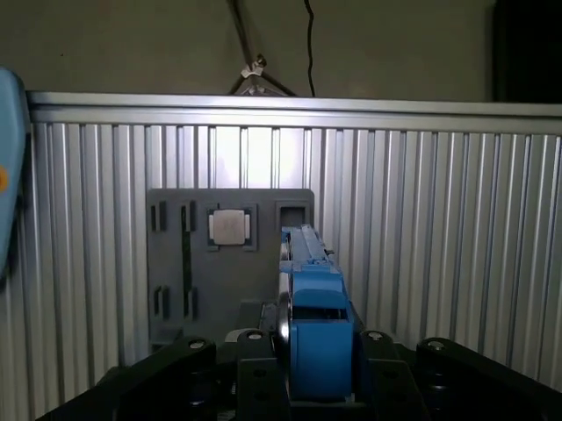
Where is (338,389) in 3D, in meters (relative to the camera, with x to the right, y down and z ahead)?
(0.019, 0.059, 0.116)

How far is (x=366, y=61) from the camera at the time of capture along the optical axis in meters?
1.190

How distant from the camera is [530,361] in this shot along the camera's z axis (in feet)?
1.520

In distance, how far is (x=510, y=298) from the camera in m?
0.453

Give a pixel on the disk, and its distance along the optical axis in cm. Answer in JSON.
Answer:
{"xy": [317, 324], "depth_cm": 11.8}

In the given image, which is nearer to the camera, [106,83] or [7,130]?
[7,130]

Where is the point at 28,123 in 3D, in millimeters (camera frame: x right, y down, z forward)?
(-296, -107, 401)

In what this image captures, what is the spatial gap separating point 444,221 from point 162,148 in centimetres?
36.8

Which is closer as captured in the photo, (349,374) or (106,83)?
(349,374)

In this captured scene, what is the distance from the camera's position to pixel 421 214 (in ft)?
1.444

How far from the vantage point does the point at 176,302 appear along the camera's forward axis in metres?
0.439

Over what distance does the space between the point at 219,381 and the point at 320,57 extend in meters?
1.237

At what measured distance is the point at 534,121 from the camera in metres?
0.434

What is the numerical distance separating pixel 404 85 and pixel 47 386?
4.092ft

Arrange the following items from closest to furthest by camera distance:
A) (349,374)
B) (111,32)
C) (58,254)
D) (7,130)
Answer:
1. (349,374)
2. (7,130)
3. (58,254)
4. (111,32)

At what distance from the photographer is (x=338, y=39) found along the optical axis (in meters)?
1.181

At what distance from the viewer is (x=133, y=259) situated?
17.40 inches

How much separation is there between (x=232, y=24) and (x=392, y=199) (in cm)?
101.4
